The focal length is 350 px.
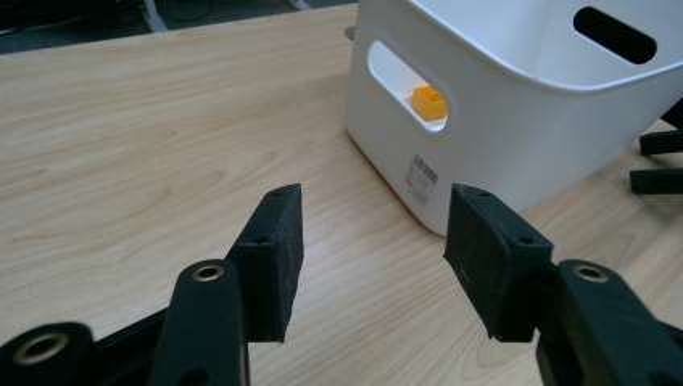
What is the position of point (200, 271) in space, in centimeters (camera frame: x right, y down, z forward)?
(-2.8, 1.5, 6.8)

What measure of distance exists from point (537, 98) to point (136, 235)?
26.0cm

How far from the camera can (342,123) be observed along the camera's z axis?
350 millimetres

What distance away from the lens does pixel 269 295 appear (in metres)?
0.075

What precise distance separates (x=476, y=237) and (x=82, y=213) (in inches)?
10.70

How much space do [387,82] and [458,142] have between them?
163 millimetres

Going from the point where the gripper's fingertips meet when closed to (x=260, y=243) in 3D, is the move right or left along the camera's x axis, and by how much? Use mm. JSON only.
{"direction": "left", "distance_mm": 27}

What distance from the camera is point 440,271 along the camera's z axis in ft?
0.852

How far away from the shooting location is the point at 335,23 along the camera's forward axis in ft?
1.577

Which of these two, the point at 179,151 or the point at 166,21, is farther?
the point at 166,21

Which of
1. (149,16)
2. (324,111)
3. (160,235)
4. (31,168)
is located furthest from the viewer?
(149,16)

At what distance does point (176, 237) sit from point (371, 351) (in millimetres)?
155

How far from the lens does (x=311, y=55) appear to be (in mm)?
422

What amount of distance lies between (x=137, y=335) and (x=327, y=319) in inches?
6.91

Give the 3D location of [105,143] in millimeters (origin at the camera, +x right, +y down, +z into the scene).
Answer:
(-198, -42, 291)

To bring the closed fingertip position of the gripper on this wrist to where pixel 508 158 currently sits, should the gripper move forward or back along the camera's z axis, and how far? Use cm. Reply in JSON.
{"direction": "forward", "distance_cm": 8.1}

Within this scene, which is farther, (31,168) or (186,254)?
(31,168)

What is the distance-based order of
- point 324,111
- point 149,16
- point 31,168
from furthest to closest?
point 149,16 → point 324,111 → point 31,168

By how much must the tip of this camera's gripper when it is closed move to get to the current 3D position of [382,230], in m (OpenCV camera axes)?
(0.022, 0.022, 0.162)

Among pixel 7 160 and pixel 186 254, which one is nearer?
pixel 186 254

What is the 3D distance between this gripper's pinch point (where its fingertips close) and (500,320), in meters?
0.049

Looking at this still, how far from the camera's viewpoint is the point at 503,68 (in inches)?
6.38

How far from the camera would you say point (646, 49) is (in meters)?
0.332

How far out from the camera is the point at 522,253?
7.1 cm

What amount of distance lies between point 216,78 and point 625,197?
1.412 feet

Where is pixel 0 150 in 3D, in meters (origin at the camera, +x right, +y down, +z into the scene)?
(-0.267, -0.034, 0.272)

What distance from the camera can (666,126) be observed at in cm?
42.5
